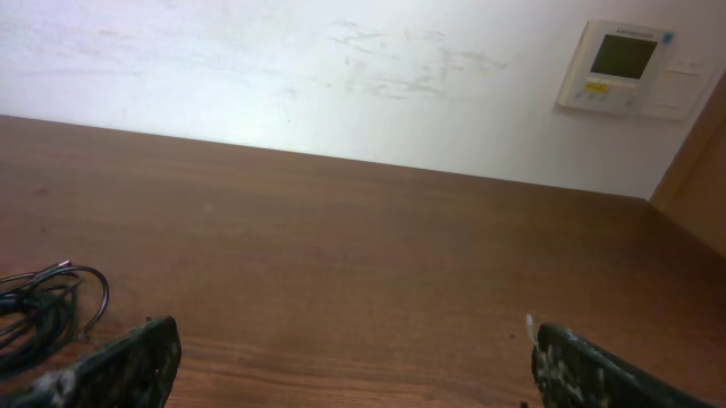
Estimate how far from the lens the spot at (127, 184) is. 462mm
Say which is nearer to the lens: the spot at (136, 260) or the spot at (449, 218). the spot at (136, 260)
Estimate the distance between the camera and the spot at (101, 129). 595mm
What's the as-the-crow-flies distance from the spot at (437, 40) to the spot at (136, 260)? 476mm
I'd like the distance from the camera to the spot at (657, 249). 501mm
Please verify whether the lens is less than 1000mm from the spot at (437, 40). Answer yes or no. yes
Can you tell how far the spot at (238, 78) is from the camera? 566mm
